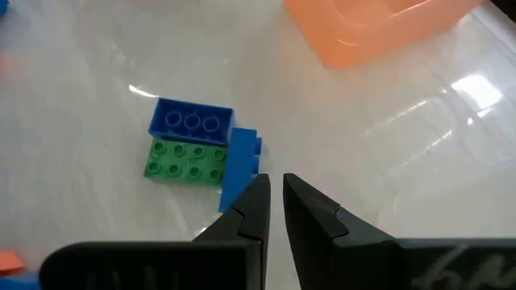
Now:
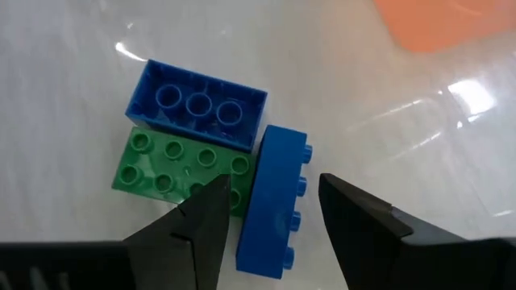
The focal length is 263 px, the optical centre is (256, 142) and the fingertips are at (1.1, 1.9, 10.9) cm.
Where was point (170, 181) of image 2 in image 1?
[178, 168]
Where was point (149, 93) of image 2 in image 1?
[161, 117]
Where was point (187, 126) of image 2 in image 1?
[186, 135]
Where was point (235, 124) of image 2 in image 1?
[214, 130]
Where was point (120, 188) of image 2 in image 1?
[148, 175]
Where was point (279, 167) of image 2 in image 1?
[242, 150]
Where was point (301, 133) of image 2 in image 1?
[253, 130]
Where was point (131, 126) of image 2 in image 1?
[151, 138]
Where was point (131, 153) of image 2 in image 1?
[153, 154]
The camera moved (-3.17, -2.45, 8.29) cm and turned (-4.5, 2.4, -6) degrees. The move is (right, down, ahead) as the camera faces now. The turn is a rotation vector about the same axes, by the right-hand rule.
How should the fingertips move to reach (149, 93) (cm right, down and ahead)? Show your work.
Same point in image 1: (161, 117)
Lens distortion: small
With the camera's turn undone = (161, 117) rotated by (4.5, -2.4, 6) degrees = (151, 85)
Parallax in y = 85 - 93 = -8 px, too small to triangulate
Depth by eye ~ 14.3 cm
Right of the camera = (x - centre x) * depth / focal length = (149 - 256) * 14.3 / 263 = -5.8 cm
Down from the camera = (y - centre y) * depth / focal length = (93 - 142) * 14.3 / 263 = -2.7 cm
Offset = (right, down, depth) - fingertips = (-5.8, -2.7, 14.3) - (1.1, 1.9, 10.9) = (-6.9, -4.6, 3.4) cm
Would closing now pinch that exact spot? no
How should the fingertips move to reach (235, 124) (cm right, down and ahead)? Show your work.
Same point in image 1: (214, 130)
Lens distortion: small
With the camera's turn undone = (214, 130) rotated by (4.5, -2.4, 6) degrees = (205, 104)
Parallax in x = 205 - 235 = -30 px
Pixels from centre = 205 - 256 = -51 px
Depth = (focal length * move right - pixels from centre * move ahead) / parallax = (263 * (-3.17) - (-51) * 8.29) / (-30) = (-833.71 - (-422.79)) / (-30) = -410.92 / (-30) = 13.7 cm
Right of the camera = (x - centre x) * depth / focal length = (235 - 256) * 13.7 / 263 = -1.1 cm
Down from the camera = (y - centre y) * depth / focal length = (124 - 142) * 13.7 / 263 = -0.9 cm
Offset = (right, down, depth) - fingertips = (-1.1, -0.9, 13.7) - (1.1, 1.9, 10.9) = (-2.2, -2.8, 2.8) cm
Would closing now pinch that exact spot? no
